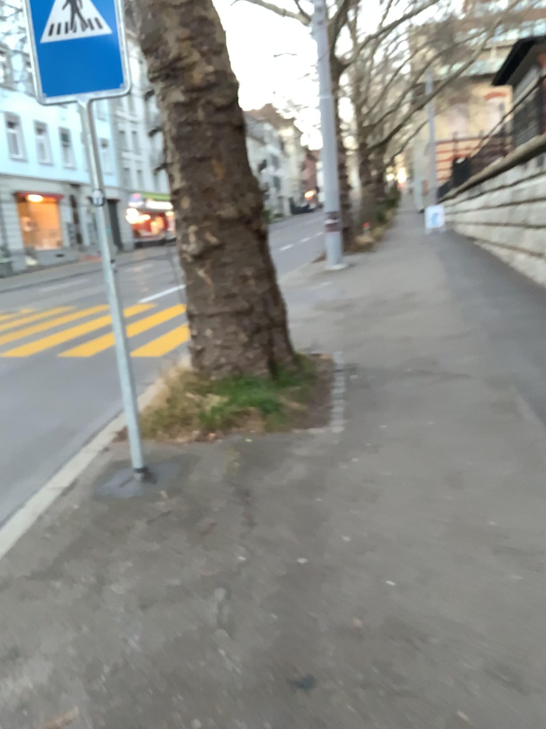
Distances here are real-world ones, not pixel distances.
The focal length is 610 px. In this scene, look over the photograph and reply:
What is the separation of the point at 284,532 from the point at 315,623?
0.71 meters

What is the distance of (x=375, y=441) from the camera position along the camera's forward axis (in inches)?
157

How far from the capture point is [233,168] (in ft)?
15.9

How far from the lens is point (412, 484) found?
10.9ft

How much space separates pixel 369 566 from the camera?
261cm

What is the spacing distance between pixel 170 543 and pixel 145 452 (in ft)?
4.28

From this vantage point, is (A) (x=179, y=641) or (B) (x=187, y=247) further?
(B) (x=187, y=247)

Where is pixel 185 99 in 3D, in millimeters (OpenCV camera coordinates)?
(-659, -1944, 4645)

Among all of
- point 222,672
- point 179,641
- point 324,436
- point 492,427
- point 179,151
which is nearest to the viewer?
point 222,672

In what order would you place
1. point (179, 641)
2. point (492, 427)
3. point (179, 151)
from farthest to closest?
point (179, 151), point (492, 427), point (179, 641)

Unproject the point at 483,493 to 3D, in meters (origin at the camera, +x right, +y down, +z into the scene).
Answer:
(1.07, 0.69, 3.10)

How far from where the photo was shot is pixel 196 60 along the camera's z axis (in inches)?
182

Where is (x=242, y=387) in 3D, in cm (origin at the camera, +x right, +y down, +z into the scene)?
(-23, 23, 459)

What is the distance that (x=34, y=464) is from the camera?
459 centimetres

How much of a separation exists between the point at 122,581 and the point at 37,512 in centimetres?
149

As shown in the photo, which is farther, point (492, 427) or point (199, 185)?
point (199, 185)

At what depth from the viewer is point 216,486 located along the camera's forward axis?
3600 mm

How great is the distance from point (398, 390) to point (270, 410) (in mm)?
1057

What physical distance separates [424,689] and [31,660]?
1.45m

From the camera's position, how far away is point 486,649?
2.06 m

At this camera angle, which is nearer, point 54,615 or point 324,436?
point 54,615

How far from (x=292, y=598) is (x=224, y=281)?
2977mm

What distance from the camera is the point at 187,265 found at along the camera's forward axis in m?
4.94
